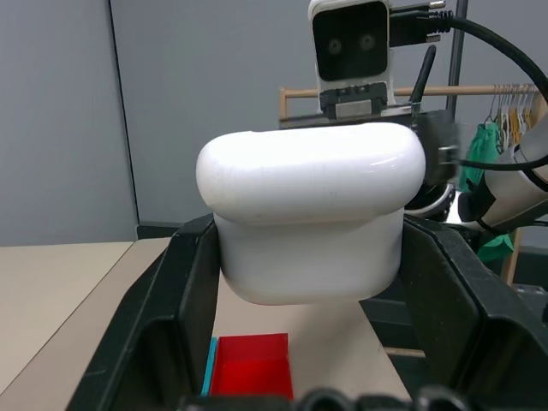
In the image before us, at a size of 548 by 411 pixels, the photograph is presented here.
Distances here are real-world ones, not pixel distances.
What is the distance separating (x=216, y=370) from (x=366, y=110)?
0.889 feet

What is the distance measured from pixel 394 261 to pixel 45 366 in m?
0.41

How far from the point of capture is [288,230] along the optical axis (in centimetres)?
8.5

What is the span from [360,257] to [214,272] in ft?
0.12

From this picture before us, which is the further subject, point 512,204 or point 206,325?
point 512,204

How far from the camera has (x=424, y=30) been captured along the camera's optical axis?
0.17m

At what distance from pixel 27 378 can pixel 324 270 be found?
39.6 centimetres

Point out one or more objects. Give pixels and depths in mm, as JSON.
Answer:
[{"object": "case", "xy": [312, 218], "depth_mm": 79}]

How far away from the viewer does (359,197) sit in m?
0.07

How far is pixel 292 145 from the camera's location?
0.07m

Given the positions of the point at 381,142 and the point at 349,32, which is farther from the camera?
the point at 349,32

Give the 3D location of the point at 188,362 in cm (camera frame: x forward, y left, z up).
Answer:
(6.7, 1.7, -3.1)

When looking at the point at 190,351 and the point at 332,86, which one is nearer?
the point at 190,351

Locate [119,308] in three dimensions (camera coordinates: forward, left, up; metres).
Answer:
(0.064, 0.030, -0.019)

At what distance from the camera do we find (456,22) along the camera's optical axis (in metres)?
0.17

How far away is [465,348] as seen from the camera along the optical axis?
0.206ft

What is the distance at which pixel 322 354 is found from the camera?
0.35 metres

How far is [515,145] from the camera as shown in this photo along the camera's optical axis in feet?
0.99
